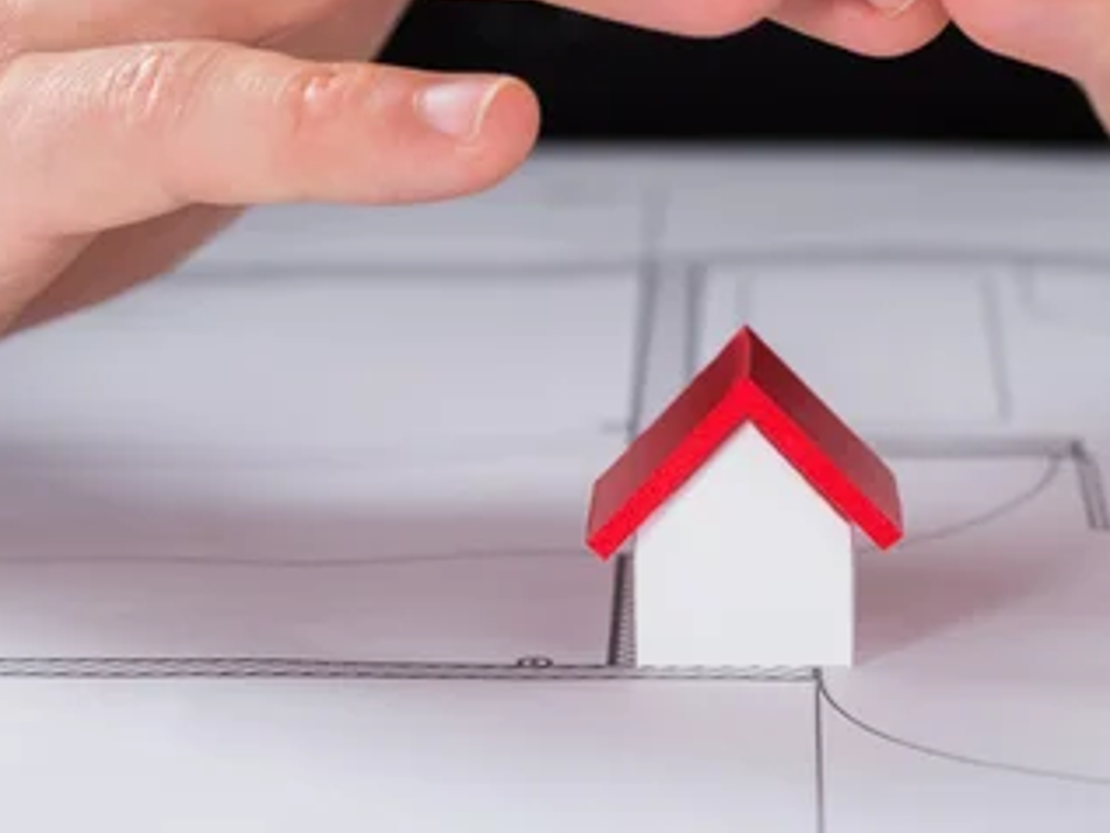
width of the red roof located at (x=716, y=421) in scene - 36 mm.
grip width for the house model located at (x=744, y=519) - 41 mm.
